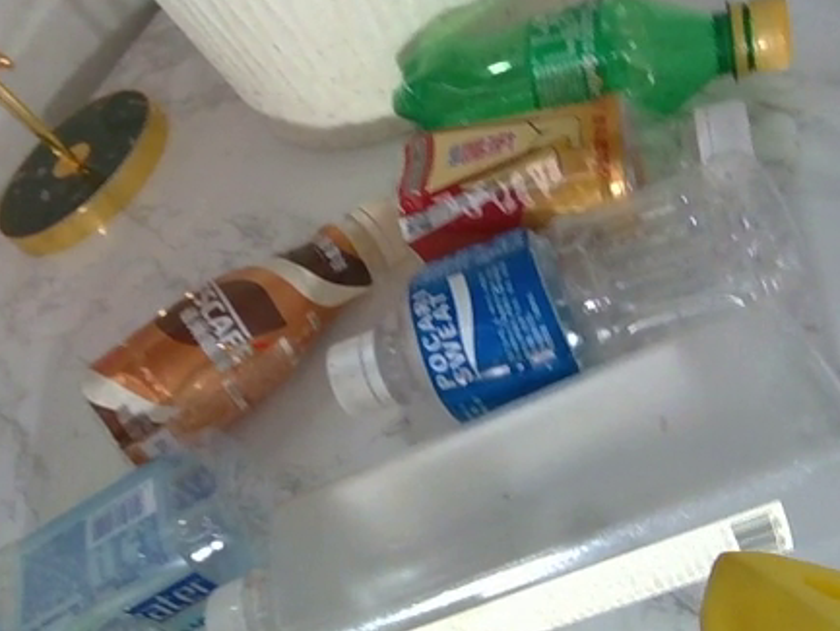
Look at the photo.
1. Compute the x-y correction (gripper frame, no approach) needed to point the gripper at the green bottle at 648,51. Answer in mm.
127 mm right; 34 mm up.
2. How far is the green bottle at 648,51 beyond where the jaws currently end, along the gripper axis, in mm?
248 mm.
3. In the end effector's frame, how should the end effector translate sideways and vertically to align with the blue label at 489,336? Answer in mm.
52 mm right; 44 mm down.
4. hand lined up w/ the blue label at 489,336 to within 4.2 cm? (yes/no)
No.
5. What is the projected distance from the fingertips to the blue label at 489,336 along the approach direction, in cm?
15.2 cm.
